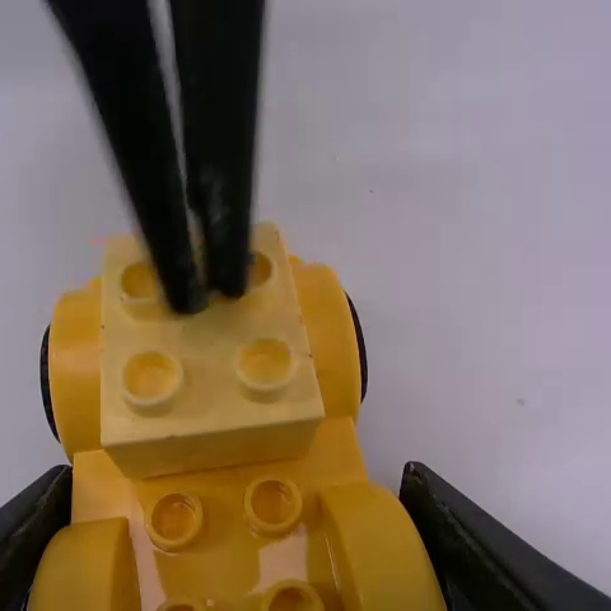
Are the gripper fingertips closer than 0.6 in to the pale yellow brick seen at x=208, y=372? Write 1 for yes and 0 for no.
0
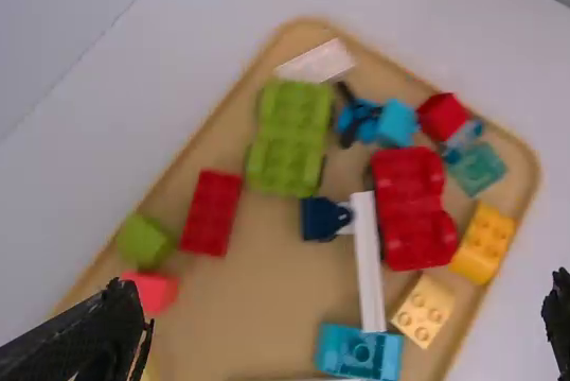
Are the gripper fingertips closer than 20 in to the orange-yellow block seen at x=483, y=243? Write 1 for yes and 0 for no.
1
